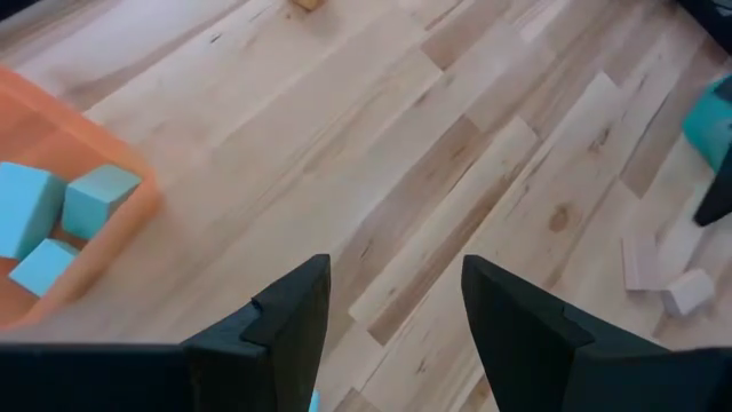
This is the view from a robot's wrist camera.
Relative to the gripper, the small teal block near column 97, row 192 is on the left.
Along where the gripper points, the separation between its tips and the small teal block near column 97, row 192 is six inches.
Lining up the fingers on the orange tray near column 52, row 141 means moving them ten inches to the left and zero inches up.
